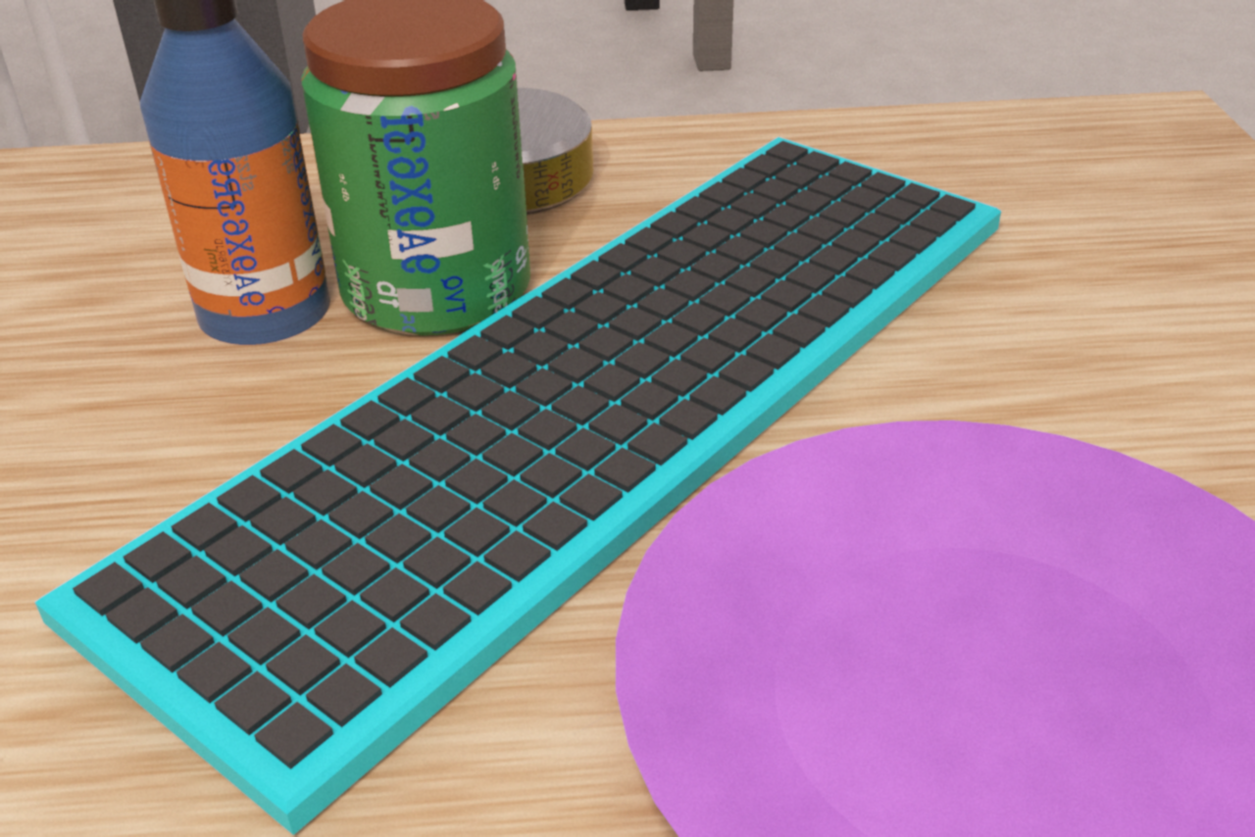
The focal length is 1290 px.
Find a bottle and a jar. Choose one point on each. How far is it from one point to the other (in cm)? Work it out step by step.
Bottle: at (233, 177), depth ~ 51.2 cm
Jar: at (419, 160), depth ~ 50.6 cm
Offset across the image ~ 7.5 cm
Depth offset = 51.2 - 50.6 = 0.6 cm
Distance = sqrt(offset across the image**2 + depth offset**2) = sqrt(7.5**2 + 0.6**2) = 7.5 cm
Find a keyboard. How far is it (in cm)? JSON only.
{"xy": [499, 472], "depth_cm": 46.4}
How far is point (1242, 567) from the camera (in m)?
0.421
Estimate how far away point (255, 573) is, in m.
0.425
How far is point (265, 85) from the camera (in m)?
0.508
